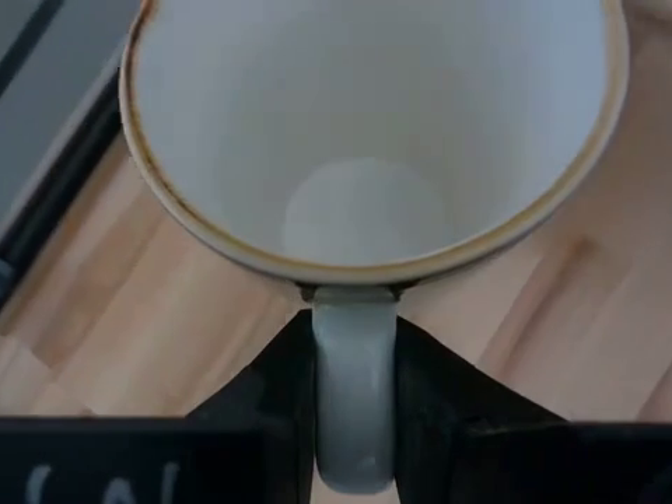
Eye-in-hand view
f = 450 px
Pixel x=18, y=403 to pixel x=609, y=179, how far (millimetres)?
~429 mm.

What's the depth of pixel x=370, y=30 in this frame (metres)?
~0.104 m.

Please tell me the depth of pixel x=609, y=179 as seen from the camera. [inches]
~11.6 in.

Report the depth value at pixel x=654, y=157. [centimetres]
~29.3 cm.

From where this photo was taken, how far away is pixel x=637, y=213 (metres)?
~0.290 m.

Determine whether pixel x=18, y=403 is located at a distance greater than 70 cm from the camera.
Nope.

